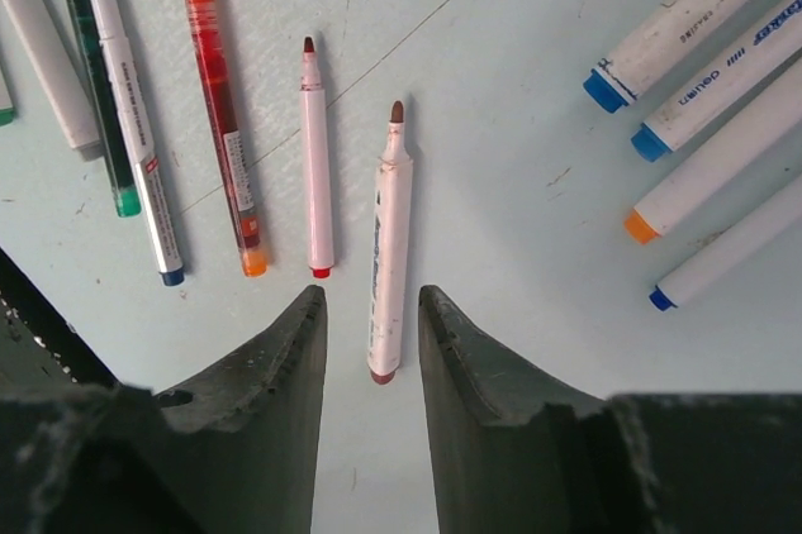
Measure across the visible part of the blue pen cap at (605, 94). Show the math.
Real size ≈ 1.2 cm
Endpoints: (589, 79), (619, 108)
Size in pixels = √((619 − 589)² + (108 − 79)²) = 42 px
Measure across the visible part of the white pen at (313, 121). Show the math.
Real size ≈ 8.7 cm
Endpoints: (309, 37), (322, 277)
Size in pixels = √((322 − 309)² + (277 − 37)²) = 240 px
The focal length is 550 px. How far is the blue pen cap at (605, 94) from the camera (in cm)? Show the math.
Depth = focal length × real size / size in pixels = 550 × 1.2 / 42 = 15.7 cm
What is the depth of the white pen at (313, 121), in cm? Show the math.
Depth = focal length × real size / size in pixels = 550 × 8.7 / 240 = 19.9 cm
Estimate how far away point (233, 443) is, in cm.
6.1
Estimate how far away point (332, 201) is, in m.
0.205
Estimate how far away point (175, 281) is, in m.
0.230
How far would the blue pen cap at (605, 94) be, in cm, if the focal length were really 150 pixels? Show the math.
Depth = focal length × real size / size in pixels = 150 × 1.2 / 42 = 4.3 cm
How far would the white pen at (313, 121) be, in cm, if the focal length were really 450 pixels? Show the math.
Depth = focal length × real size / size in pixels = 450 × 8.7 / 240 = 16.3 cm
